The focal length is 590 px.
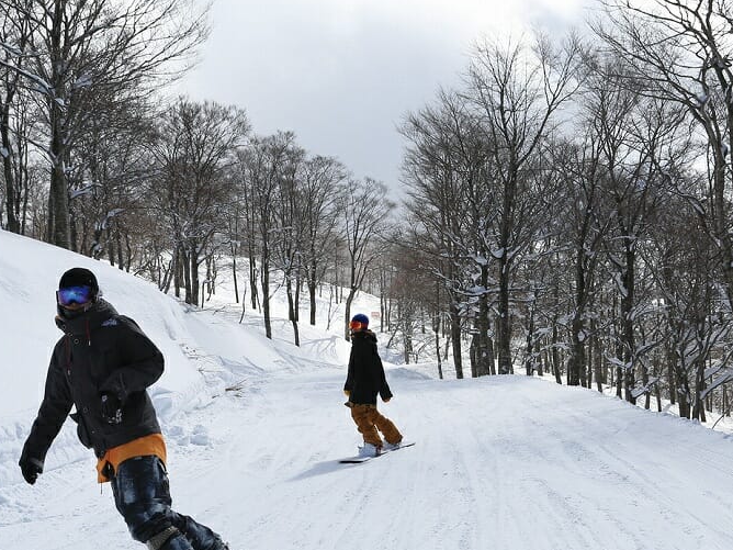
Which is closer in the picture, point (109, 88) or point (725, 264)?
point (725, 264)

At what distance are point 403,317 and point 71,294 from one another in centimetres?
4680

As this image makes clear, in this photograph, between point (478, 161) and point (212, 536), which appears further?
point (478, 161)

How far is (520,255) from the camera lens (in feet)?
81.9

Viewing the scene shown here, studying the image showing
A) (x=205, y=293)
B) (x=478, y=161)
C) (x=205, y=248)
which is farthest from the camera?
(x=205, y=293)

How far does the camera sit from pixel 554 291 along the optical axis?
110 feet

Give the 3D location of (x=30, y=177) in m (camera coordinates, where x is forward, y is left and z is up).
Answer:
(35.27, 18.84, 5.35)

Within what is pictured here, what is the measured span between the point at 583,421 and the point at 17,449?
7791 mm

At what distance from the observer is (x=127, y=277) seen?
700 inches

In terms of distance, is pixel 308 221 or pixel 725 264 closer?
pixel 725 264

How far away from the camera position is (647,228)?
72.6ft

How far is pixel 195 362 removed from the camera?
688 inches

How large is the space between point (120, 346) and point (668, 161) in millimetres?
21856

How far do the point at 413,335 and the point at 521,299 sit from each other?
25.6 m

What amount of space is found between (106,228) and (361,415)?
2483cm

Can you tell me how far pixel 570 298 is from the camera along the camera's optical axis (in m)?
34.6

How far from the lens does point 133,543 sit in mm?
4743

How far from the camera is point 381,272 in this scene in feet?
228

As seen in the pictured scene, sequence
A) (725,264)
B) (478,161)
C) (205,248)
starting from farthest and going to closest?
(205,248) → (478,161) → (725,264)

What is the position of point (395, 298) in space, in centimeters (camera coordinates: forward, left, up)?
(6081, -318, -255)

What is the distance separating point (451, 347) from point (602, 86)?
31074 millimetres

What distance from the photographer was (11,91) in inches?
924

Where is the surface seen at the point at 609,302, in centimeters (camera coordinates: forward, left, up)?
(3523, -1499, -176)
